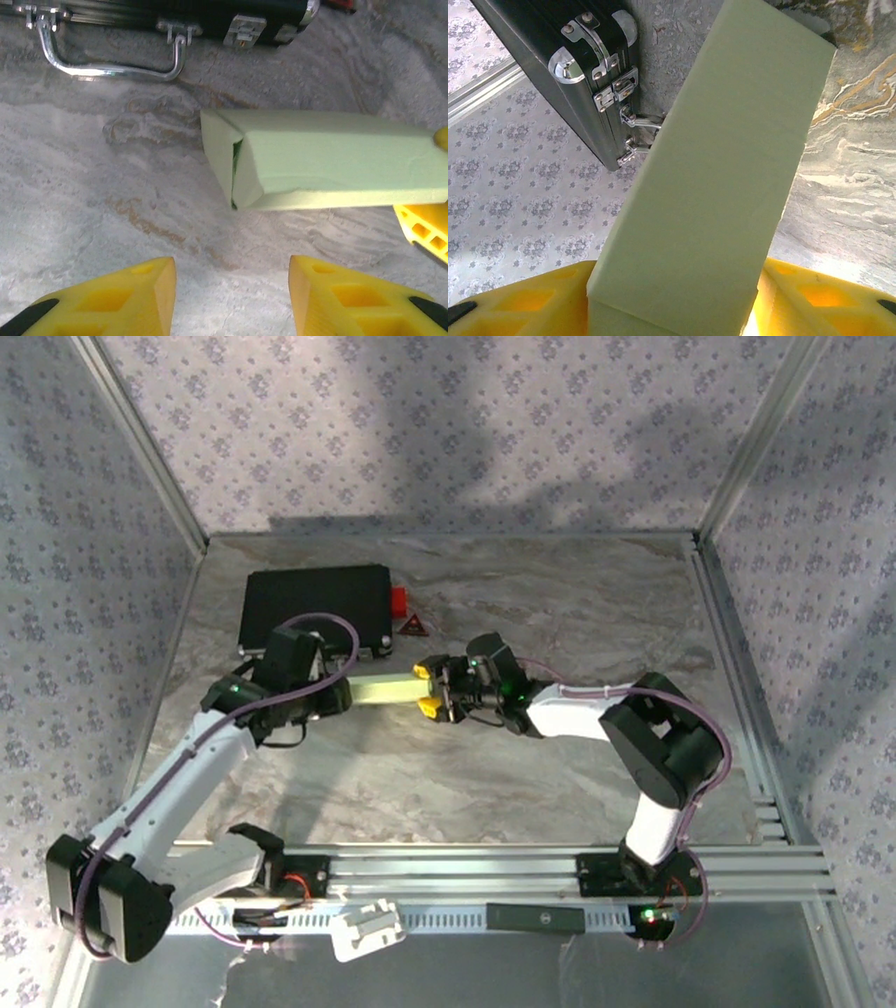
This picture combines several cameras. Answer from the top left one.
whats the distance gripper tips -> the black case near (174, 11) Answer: Approximately 18.3 centimetres
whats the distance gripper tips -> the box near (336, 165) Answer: Approximately 7.3 centimetres
